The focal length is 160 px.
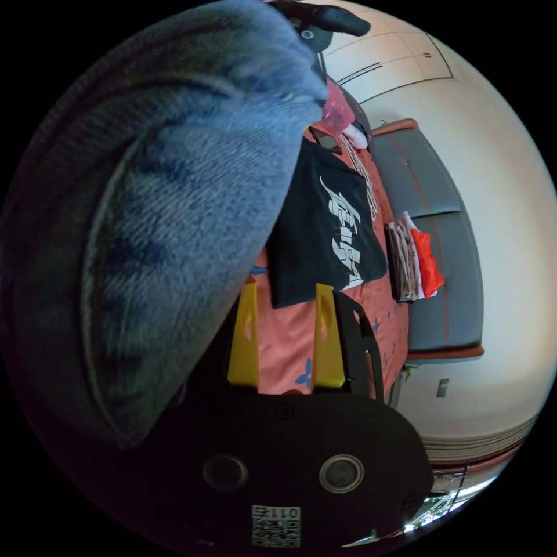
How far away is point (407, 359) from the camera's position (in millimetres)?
1099
